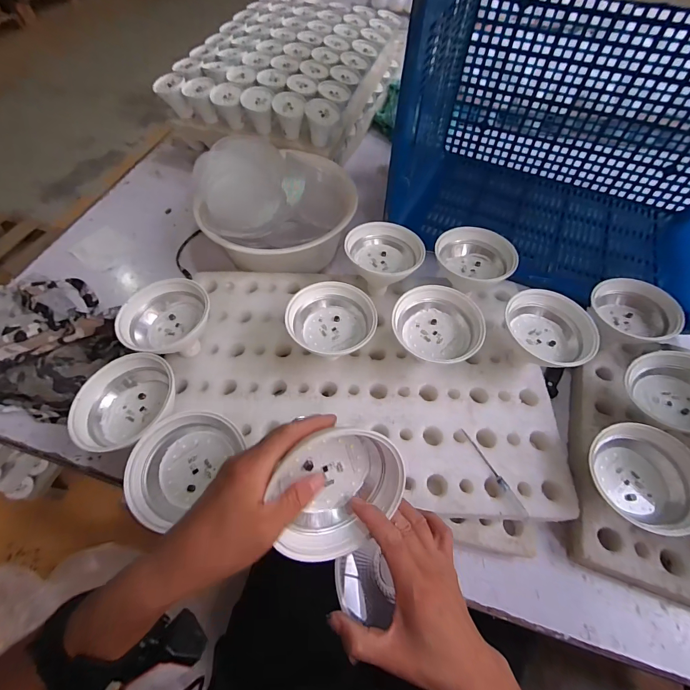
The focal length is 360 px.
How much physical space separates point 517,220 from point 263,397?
0.656 meters

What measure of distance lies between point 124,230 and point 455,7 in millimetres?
733

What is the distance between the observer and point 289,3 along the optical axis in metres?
0.915

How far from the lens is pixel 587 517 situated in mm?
441

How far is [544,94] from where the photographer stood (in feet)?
2.384

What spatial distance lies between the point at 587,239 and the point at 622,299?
0.271 m

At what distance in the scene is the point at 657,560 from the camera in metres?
0.416

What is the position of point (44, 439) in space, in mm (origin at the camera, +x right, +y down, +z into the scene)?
(-436, 136, 519)

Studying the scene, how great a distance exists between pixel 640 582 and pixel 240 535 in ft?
1.510

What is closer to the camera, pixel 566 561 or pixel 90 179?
pixel 566 561

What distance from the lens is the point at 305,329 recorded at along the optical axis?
0.485 m

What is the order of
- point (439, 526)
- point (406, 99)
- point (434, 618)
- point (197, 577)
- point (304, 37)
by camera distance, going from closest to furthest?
point (197, 577)
point (434, 618)
point (439, 526)
point (406, 99)
point (304, 37)

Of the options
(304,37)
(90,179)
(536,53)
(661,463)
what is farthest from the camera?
(90,179)

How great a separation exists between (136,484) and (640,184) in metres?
1.052

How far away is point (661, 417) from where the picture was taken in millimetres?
451

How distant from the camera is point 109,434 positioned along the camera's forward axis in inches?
15.89

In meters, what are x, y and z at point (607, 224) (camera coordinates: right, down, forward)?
(0.565, -0.260, 0.771)

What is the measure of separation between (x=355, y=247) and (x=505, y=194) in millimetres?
497

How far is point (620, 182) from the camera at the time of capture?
0.783 meters

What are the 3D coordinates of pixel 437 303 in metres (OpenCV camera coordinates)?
(0.123, -0.055, 0.477)

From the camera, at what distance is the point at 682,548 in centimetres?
41.5

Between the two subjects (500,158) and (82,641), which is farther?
(500,158)

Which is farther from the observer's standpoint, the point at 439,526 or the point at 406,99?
the point at 406,99
